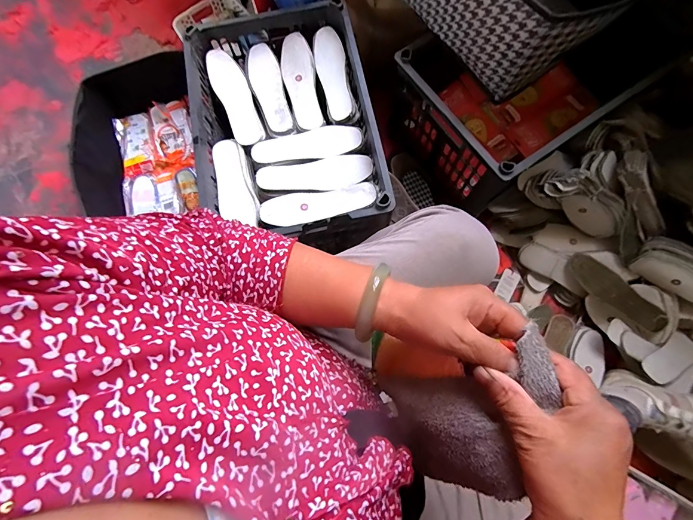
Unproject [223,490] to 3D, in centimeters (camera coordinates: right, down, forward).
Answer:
(-6.0, 11.2, 16.3)

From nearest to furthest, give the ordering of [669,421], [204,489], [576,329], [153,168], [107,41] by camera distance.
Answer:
[204,489]
[669,421]
[576,329]
[153,168]
[107,41]

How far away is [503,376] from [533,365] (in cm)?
2.3

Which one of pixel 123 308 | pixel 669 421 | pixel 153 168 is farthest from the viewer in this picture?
pixel 153 168

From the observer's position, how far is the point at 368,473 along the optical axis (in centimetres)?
24.3

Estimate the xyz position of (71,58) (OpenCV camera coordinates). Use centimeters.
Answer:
(-90.2, -65.9, 110.0)

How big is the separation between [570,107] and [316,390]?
0.933 meters

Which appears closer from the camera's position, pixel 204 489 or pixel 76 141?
pixel 204 489

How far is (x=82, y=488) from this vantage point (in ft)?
0.418

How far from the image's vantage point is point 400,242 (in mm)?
425

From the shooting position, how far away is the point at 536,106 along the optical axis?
83.9 centimetres

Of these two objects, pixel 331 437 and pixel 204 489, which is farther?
pixel 331 437

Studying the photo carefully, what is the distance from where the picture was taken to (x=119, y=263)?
196 mm

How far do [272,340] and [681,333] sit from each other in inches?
38.49

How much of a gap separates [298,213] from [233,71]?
0.368 meters

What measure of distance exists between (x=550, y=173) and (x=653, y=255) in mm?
288

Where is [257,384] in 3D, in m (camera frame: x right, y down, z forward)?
(-0.057, 0.079, 0.213)

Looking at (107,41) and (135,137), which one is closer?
(135,137)

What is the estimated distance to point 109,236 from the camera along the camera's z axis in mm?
215

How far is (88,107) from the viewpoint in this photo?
0.821m

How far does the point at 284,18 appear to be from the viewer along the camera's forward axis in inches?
27.92

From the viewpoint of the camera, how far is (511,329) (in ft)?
0.847

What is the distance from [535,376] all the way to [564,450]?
0.158 ft
